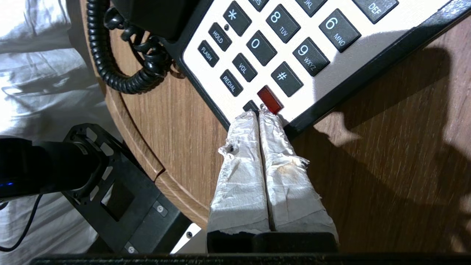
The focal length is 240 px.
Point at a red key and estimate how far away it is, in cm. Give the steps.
Location: (269, 99)
Edge pixels: (261, 89), (279, 111)
Size in the image = sqrt((279 - 261)^2 + (111 - 89)^2) = 28 px
Physical size ≈ 1.5 cm
Depth = focal length * physical size / size in the image = 240 * 1.5 / 28 = 12.9 cm
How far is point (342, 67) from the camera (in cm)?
10.1
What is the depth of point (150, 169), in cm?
22.2
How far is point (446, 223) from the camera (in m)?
0.131
